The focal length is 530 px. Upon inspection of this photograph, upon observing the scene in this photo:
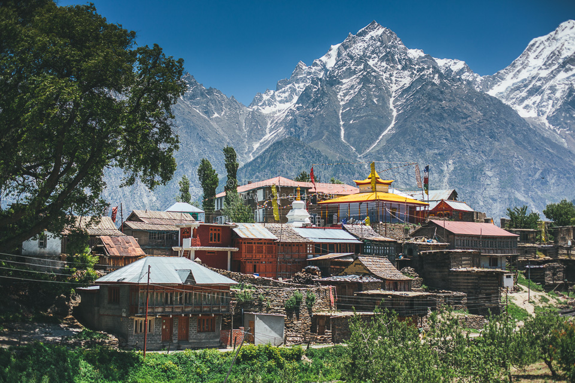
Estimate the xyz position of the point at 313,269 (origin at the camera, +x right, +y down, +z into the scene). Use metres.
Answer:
(2.80, 8.40, 57.41)

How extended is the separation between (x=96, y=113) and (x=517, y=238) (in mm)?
64352

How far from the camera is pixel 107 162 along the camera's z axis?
119ft

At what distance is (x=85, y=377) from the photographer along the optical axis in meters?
33.4

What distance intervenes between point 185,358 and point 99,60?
71.2 feet

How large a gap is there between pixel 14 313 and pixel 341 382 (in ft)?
80.4

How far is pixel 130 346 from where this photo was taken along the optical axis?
40125mm

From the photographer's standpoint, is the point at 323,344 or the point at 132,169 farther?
the point at 323,344

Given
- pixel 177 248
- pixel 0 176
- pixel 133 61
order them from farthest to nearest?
pixel 177 248
pixel 133 61
pixel 0 176

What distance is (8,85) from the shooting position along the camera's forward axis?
107 ft

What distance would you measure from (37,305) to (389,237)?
144 feet

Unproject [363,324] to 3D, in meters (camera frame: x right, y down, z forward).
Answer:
(5.93, 10.30, 41.50)

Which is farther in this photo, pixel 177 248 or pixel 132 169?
pixel 177 248

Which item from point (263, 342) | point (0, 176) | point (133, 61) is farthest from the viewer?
point (263, 342)

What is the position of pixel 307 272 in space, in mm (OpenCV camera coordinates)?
(2170, 8779, 57812)

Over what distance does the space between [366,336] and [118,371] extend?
16856 mm

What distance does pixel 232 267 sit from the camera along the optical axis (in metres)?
58.5

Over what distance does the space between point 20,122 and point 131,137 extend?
22.5 feet

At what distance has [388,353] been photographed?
33.8 metres

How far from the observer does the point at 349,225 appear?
230 feet

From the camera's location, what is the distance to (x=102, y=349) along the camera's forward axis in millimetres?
36781

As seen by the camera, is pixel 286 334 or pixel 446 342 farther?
pixel 286 334

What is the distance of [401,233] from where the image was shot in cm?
7400
